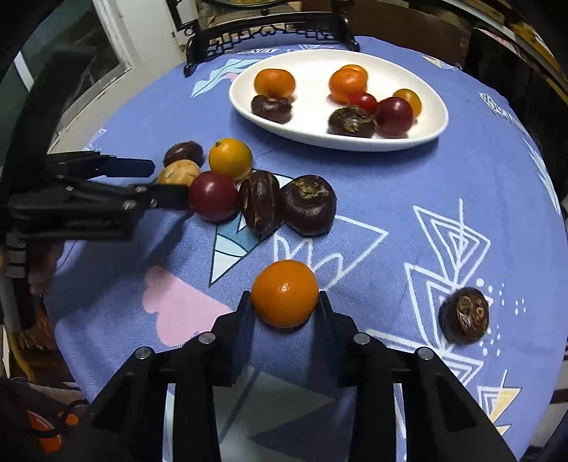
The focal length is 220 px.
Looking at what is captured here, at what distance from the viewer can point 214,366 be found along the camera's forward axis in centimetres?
6.4

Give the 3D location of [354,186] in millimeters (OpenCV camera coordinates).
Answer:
(56, -45, 166)

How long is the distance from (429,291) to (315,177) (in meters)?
0.12

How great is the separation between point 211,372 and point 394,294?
11.7 cm

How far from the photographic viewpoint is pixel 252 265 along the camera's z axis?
0.484 feet

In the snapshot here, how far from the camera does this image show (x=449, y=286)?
123 mm

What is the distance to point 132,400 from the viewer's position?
0.128 ft

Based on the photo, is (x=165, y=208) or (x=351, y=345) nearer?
(x=351, y=345)

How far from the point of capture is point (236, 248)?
154 millimetres

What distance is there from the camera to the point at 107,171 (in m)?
0.14

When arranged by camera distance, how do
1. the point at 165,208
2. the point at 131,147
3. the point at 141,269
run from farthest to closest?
1. the point at 131,147
2. the point at 141,269
3. the point at 165,208

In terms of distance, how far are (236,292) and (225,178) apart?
3.14 inches

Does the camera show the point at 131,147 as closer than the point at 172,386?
No

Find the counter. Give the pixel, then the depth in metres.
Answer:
(408, 185), 0.161 metres

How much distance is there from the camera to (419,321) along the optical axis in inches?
4.62

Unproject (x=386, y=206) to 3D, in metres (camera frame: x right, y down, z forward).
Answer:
(0.078, -0.027, 0.155)

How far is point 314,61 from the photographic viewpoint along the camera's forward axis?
9.83 inches

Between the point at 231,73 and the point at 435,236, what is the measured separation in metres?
0.40
